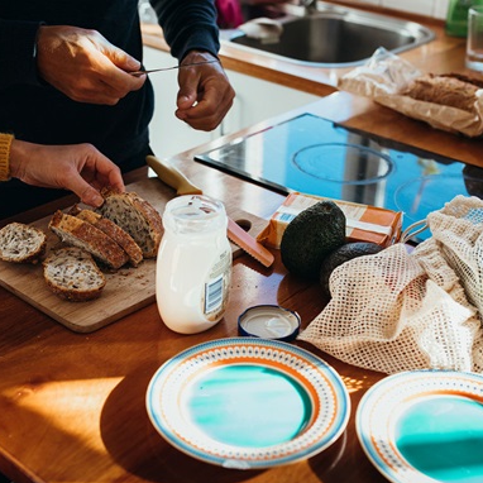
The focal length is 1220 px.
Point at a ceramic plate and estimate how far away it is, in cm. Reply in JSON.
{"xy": [464, 441], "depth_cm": 112.6}
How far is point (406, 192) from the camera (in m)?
1.610
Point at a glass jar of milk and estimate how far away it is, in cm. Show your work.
Position in the image: (194, 264)
Opposite edges: (190, 333), (196, 195)
Size in pixels = √((196 − 190)² + (333 − 195)²) = 138 px
Real size ≈ 14.0 cm
Distance from the camera = focal length × real size ÷ size in pixels = 1220 × 14.0 ÷ 138 = 123.8 cm
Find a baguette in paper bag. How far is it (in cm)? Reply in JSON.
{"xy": [459, 99], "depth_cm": 178.2}
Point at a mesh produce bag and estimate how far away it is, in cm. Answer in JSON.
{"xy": [407, 319], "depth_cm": 123.3}
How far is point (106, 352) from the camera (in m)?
1.249
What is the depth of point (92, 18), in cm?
156.6
